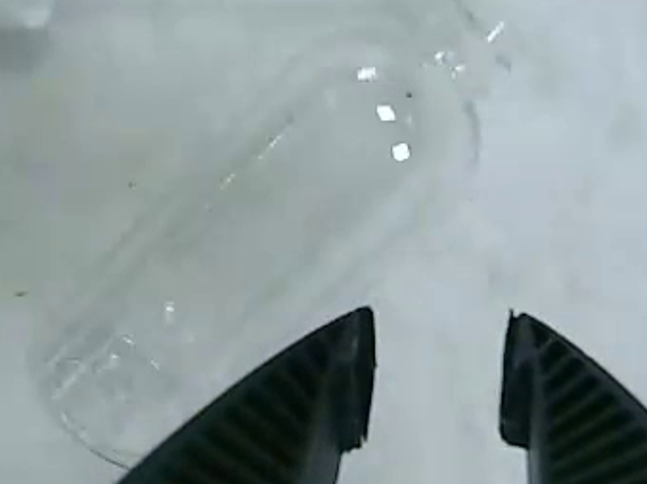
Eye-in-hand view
the surface at x=609, y=234 camera range - 18.9 cm.
the surface at x=288, y=75 depth from viewpoint - 19.3 cm.
the surface at x=46, y=293 distance from viewpoint - 20.5 cm.
the surface at x=603, y=41 distance from the surface at x=180, y=169 - 9.8 cm.
